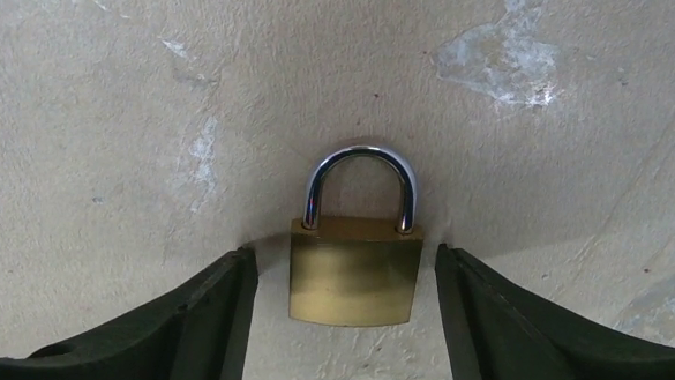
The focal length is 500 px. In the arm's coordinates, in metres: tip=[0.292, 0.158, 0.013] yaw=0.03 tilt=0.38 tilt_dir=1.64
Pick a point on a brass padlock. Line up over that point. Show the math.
Brass padlock: pixel (353, 252)
Going straight down, the gripper lands at: (347, 252)
Offset right in the image ≈ 0.002 m
Offset up in the image ≈ 0.006 m
Image right, in the arm's axes = (cos(yaw), sin(yaw)) = (cos(0.03), sin(0.03)) = (1.000, 0.030)
Image up, in the arm's axes = (-sin(yaw), cos(yaw)) = (-0.030, 1.000)
Move = offset right × image right + offset up × image up = 0.002 × (1.000, 0.030) + 0.006 × (-0.030, 1.000) = (0.002, 0.006) m
New position = tip + move = (0.292, 0.158) + (0.002, 0.006) = (0.294, 0.164) m
Distance to move = √(0.002² + 0.006²) = 0.006 m
Lined up already (within 0.02 m)? 0.006 < 0.02, so yes
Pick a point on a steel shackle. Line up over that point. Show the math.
Steel shackle: pixel (383, 154)
Going straight down, the gripper lands at: (347, 252)
Offset right in the image ≈ 0.010 m
Offset up in the image ≈ 0.032 m
Image right, in the arm's axes = (cos(yaw), sin(yaw)) = (cos(0.03), sin(0.03)) = (1.000, 0.030)
Image up, in the arm's axes = (-sin(yaw), cos(yaw)) = (-0.030, 1.000)
Move = offset right × image right + offset up × image up = 0.010 × (1.000, 0.030) + 0.032 × (-0.030, 1.000) = (0.009, 0.032) m
New position = tip + move = (0.292, 0.158) + (0.009, 0.032) = (0.301, 0.190) m
Distance to move = √(0.009² + 0.032²) = 0.033 m
Lined up already (within 0.02 m)? 0.033 ≥ 0.02, so no
